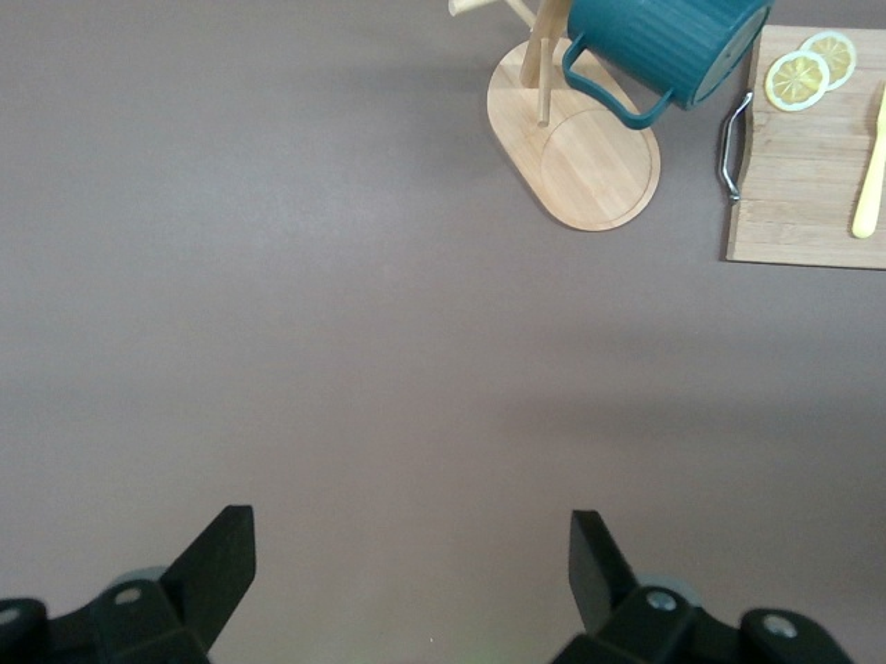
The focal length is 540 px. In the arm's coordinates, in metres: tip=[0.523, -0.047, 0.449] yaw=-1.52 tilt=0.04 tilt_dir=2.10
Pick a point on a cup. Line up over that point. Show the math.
Cup: pixel (663, 47)
Where the gripper would land: (453, 348)
Gap right in the picture ≈ 0.136 m
Gap up in the picture ≈ 0.214 m
Picture right, in the arm's axes = (cos(yaw), sin(yaw)) = (cos(-1.52), sin(-1.52)) = (0.051, -0.999)
Picture up, in the arm's axes = (-sin(yaw), cos(yaw)) = (0.999, 0.051)
Move = gap right × picture right + gap up × picture up = 0.136 × (0.051, -0.999) + 0.214 × (0.999, 0.051) = (0.221, -0.125) m
Goal = tip + move = (0.523, -0.047) + (0.221, -0.125) = (0.744, -0.172) m
Length of the move = √(0.221² + (-0.125)²) = 0.254 m
Lined up to begin with (within 0.02 m)? 0.254 ≥ 0.02, so no
